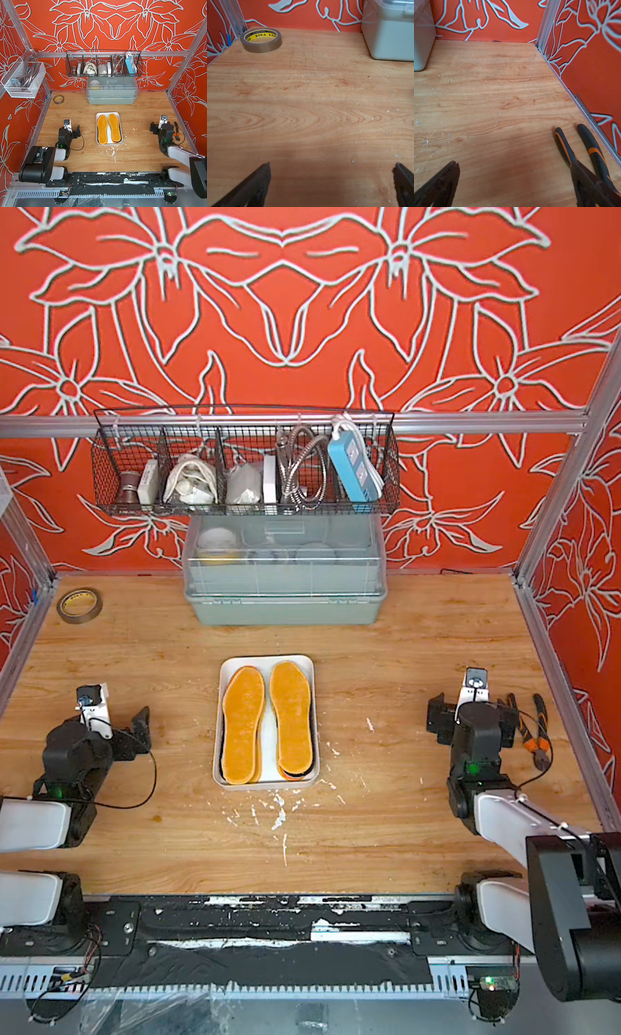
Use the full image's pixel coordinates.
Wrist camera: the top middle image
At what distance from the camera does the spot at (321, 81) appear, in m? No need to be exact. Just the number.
0.25
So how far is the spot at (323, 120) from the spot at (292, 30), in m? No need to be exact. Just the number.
0.36
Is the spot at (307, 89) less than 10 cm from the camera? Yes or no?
No
